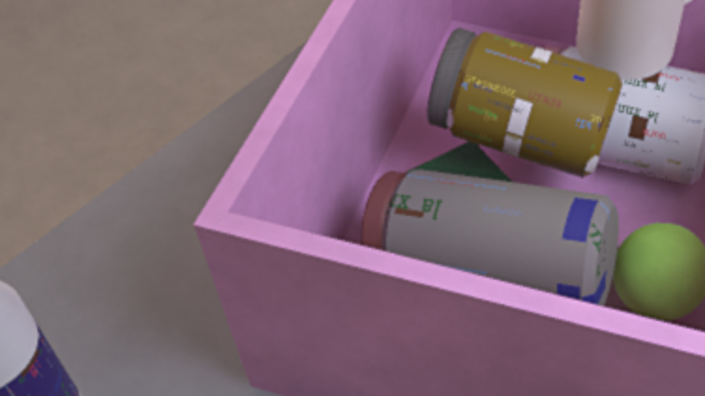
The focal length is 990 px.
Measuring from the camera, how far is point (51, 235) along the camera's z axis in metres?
0.76

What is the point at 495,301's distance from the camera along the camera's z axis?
485 mm

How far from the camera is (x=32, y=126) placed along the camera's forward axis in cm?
184.3

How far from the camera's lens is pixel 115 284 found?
729 mm

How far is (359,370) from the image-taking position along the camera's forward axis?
59.2 cm

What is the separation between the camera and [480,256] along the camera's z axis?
1.968 ft

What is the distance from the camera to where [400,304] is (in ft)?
1.70

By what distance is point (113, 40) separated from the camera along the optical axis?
1.98 metres
